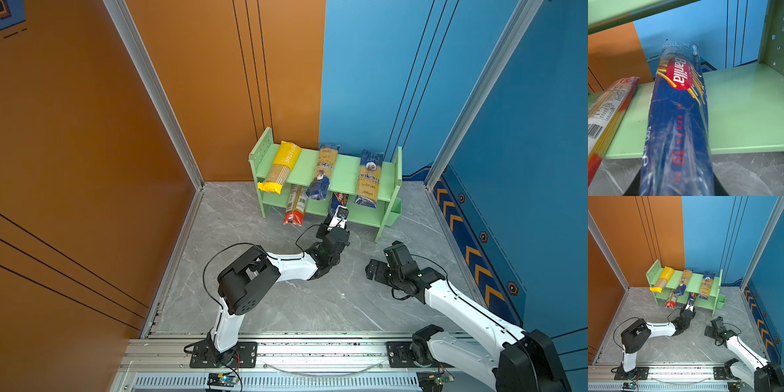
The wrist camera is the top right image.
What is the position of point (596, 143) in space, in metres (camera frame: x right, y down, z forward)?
(-0.126, 0.060, 0.143)

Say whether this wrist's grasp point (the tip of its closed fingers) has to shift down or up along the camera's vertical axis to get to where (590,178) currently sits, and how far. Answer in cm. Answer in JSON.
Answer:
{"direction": "down", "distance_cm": 4.4}

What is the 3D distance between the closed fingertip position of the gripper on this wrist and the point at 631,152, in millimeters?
91

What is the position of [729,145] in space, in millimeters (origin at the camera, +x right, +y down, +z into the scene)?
(51, 53, 140)

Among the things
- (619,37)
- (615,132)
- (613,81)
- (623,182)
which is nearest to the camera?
(615,132)

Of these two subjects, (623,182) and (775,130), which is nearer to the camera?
(775,130)

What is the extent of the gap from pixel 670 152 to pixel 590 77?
47.5 centimetres

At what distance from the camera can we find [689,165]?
6.4cm

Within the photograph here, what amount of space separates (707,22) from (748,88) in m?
0.30

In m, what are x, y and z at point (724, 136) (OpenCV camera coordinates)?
(0.049, 0.047, 0.149)

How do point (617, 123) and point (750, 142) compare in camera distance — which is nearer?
point (750, 142)

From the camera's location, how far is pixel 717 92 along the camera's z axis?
222mm

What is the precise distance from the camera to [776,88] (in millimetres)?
201

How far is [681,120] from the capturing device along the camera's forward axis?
0.08 metres

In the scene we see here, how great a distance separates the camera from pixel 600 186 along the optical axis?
0.24 m

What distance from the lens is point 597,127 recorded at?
15.4 cm

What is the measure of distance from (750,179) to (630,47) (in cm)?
46.1

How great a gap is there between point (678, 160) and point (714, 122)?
114mm

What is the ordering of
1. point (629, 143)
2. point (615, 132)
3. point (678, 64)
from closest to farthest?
point (678, 64)
point (629, 143)
point (615, 132)

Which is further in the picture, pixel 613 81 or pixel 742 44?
pixel 742 44

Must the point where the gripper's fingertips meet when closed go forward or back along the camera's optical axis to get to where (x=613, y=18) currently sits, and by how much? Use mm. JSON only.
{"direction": "back", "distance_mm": 33}

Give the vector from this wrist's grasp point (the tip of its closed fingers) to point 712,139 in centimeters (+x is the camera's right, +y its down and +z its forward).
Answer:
(4.4, 0.1, 5.4)

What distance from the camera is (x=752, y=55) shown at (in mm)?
522

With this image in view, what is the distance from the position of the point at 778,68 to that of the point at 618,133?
322mm

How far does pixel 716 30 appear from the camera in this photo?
0.42 metres

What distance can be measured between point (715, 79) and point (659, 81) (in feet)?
0.57

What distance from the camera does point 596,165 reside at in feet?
0.45
